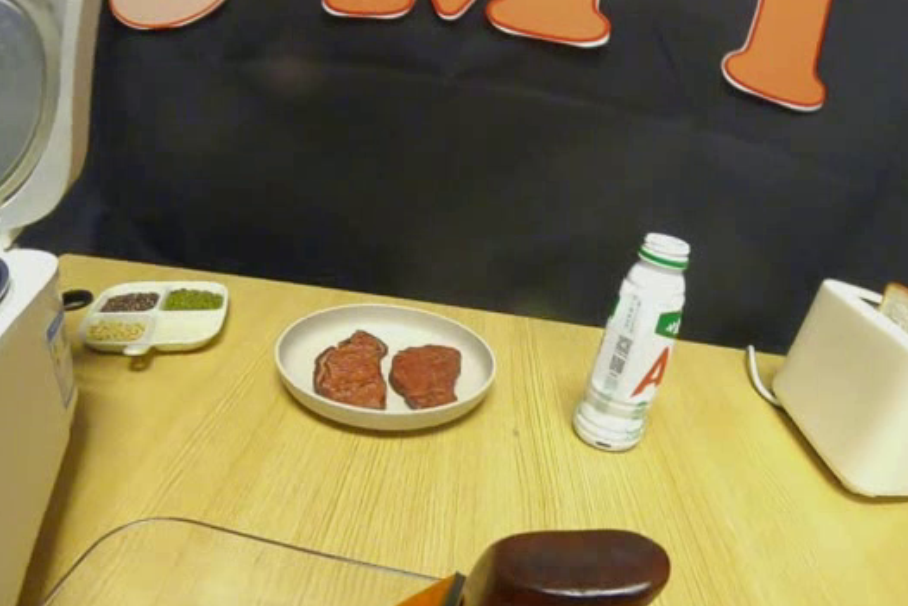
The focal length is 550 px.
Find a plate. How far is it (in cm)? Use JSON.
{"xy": [413, 328], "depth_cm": 59.6}
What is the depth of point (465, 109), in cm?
63.7
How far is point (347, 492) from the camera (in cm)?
37.1
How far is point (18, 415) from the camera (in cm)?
21.6
